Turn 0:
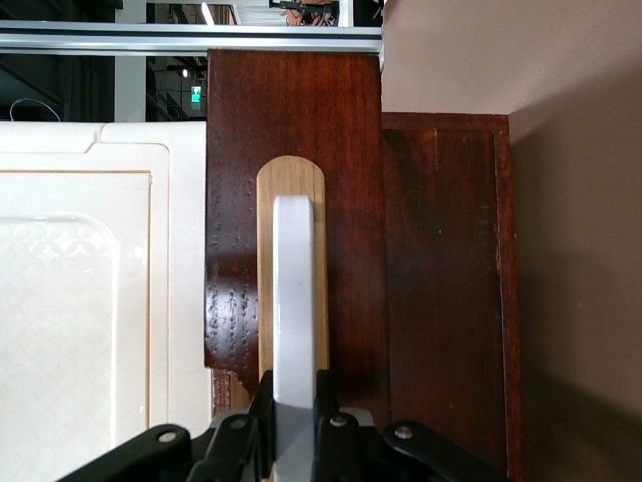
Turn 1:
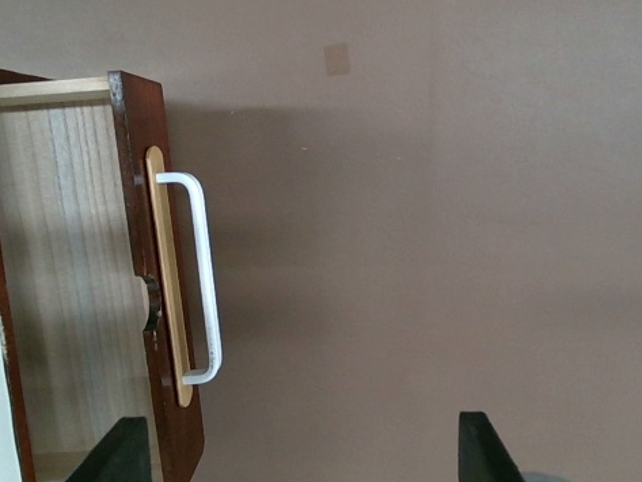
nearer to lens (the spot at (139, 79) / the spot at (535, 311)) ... spot at (139, 79)
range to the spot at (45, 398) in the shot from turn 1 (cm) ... 44.4
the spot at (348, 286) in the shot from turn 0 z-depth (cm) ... 17.4
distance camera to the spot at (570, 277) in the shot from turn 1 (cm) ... 54.0
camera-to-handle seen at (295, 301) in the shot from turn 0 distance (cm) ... 13.9
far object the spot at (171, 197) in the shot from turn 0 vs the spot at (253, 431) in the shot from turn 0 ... spot at (171, 197) in the shot from turn 0
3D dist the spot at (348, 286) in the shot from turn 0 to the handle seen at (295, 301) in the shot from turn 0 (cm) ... 4.1
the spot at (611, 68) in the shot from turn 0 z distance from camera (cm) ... 17.4
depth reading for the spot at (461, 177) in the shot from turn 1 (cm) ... 52.8
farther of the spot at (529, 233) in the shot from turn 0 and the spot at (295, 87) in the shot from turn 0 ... spot at (529, 233) in the shot from turn 0
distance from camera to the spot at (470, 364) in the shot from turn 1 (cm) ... 56.9
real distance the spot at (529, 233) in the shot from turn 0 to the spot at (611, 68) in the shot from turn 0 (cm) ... 9.9
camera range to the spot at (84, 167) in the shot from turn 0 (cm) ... 25.9
